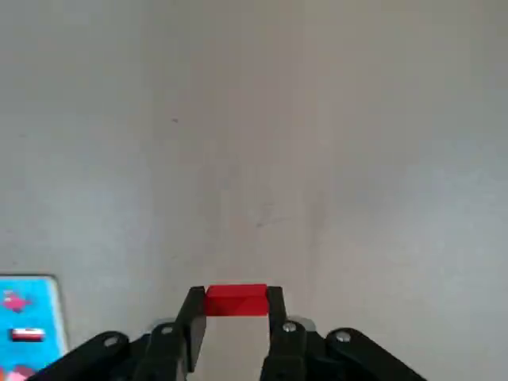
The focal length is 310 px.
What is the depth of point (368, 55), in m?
0.205
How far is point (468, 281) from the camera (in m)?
0.224
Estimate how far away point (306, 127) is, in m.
0.219
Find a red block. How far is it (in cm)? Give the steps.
Pixel: (226, 299)
Edges: (236, 285), (236, 315)
Size in the image = 315 - 285 = 30 px
True size ≈ 1.5 cm
Distance = focal length · true size / size in the image = 310 · 1.5 / 30 = 15.5 cm
